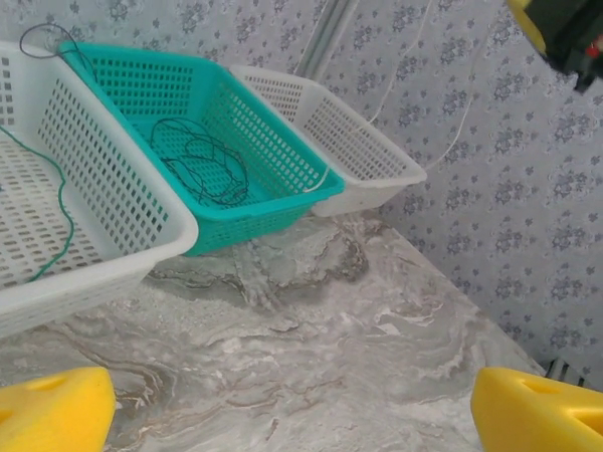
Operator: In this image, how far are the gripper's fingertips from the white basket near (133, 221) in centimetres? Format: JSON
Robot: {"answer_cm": 35.0}
